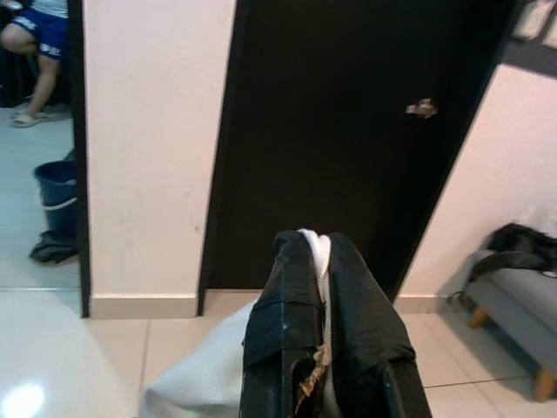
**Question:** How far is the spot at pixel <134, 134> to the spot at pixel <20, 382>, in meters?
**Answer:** 0.712m

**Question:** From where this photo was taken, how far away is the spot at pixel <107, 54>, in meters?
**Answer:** 0.834m

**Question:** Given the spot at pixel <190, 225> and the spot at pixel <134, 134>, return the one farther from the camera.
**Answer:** the spot at pixel <190, 225>

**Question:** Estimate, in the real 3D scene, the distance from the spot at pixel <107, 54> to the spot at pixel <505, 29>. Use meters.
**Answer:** 1.093m

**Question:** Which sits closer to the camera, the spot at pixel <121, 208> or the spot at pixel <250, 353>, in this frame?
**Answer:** the spot at pixel <250, 353>

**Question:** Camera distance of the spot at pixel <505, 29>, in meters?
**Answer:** 1.022m

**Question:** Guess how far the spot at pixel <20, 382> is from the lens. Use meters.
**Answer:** 0.924m

